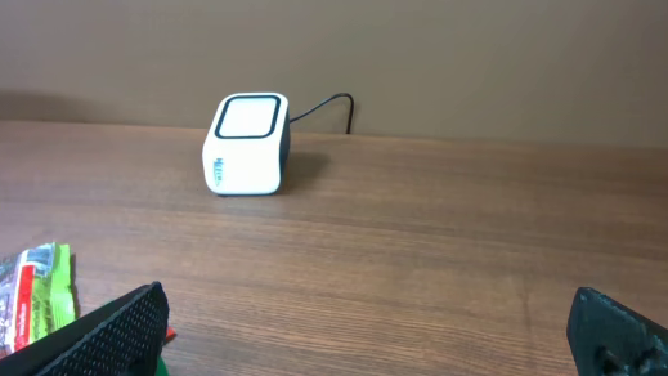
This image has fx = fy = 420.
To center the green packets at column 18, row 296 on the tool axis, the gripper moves 11 inches to the left and 6 inches down.
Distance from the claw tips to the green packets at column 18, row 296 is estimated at 14 inches.
